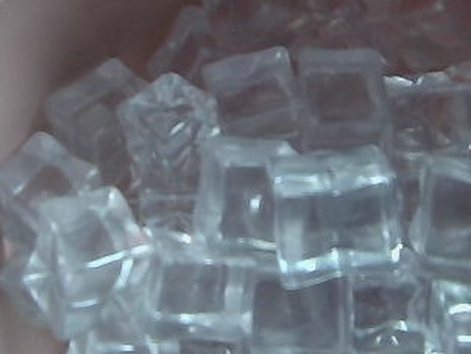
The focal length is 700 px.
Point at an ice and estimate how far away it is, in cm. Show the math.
Location: (337, 199)
Edges: (275, 223), (400, 209)
Size in the image = √((400 − 275)² + (223 − 209)²) = 126 px
Physical size ≈ 2.7 cm
Depth = focal length × physical size ÷ size in the image = 700 × 2.7 ÷ 126 = 15.0 cm
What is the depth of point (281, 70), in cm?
17.9
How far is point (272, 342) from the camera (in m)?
0.165
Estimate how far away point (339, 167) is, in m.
0.150
